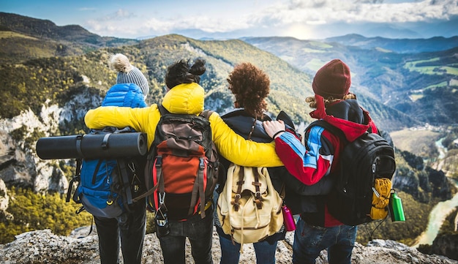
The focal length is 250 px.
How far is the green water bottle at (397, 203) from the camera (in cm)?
224.6
